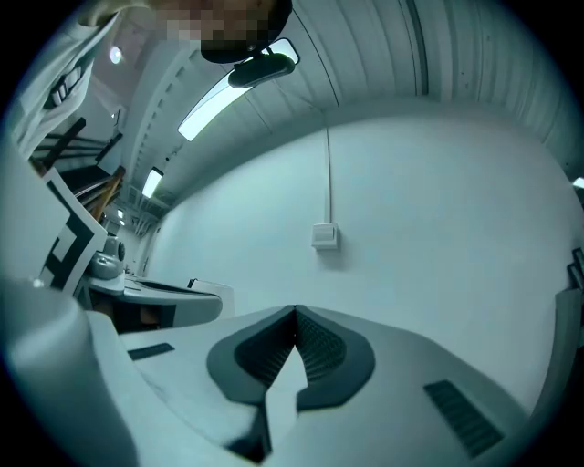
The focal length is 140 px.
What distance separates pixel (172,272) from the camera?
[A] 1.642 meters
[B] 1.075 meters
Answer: B
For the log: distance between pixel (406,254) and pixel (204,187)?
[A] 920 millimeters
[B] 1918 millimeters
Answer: B
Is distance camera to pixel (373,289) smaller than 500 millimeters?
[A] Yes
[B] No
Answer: A
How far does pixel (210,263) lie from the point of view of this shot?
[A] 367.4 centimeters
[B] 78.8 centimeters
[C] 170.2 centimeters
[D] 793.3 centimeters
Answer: B
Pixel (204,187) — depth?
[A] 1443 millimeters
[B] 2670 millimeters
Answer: A
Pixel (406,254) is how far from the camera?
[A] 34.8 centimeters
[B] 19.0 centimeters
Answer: A
